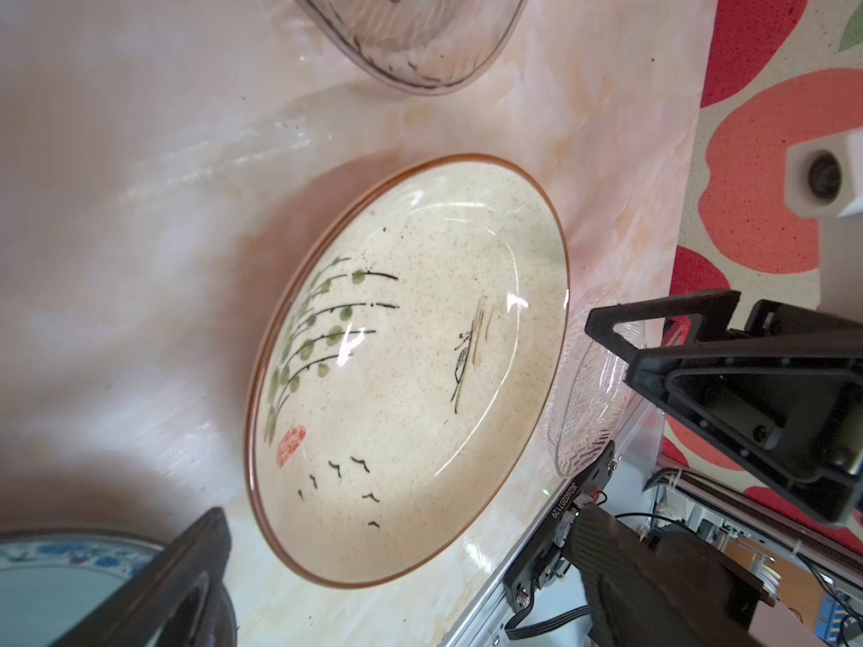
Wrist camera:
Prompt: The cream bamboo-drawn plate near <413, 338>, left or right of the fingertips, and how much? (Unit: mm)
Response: right: 7

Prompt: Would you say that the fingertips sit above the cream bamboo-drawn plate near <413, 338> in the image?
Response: no

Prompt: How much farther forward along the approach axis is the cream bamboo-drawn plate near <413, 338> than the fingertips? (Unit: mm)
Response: 93

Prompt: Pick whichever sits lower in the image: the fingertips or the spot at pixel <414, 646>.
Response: the spot at pixel <414, 646>

